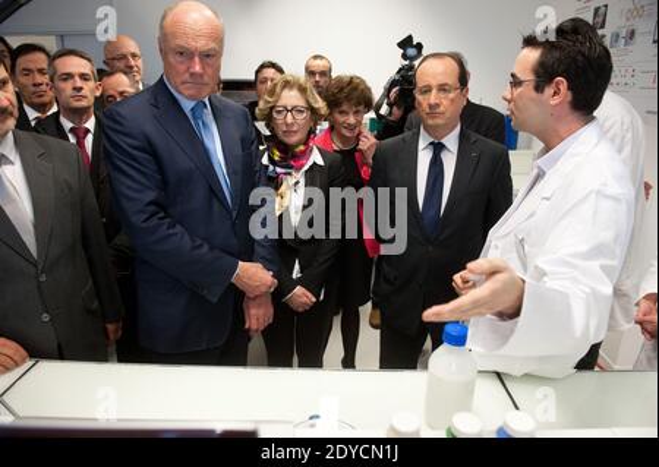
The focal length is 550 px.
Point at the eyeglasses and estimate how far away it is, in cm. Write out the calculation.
Position in the image: (438, 90)
Edge pixels: (415, 92), (463, 88)
Size in the image = √((463 − 415)² + (92 − 88)²) = 48 px
Physical size ≈ 13.8 cm
Depth = focal length × physical size ÷ size in the image = 550 × 13.8 ÷ 48 = 158.1 cm
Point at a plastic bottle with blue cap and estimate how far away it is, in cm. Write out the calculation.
Position in the image: (450, 378)
Edge pixels: (441, 429), (459, 324)
Size in the image = √((459 − 441)² + (429 − 324)²) = 107 px
Physical size ≈ 17.9 cm
Depth = focal length × physical size ÷ size in the image = 550 × 17.9 ÷ 107 = 92.0 cm
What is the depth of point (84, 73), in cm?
179.4
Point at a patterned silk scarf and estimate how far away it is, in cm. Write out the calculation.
Position in the image: (286, 167)
Edge pixels: (277, 214), (309, 135)
Size in the image = √((309 − 277)² + (214 − 135)²) = 85 px
Physical size ≈ 27.9 cm
Depth = focal length × physical size ÷ size in the image = 550 × 27.9 ÷ 85 = 180.5 cm
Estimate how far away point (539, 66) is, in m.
1.118
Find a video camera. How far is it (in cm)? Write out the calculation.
Position in the image: (400, 85)
Edge pixels: (388, 120), (410, 34)
Size in the image = √((410 − 388)² + (120 − 34)²) = 89 px
Physical size ≈ 37.9 cm
Depth = focal length × physical size ÷ size in the image = 550 × 37.9 ÷ 89 = 234.2 cm
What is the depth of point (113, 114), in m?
1.328
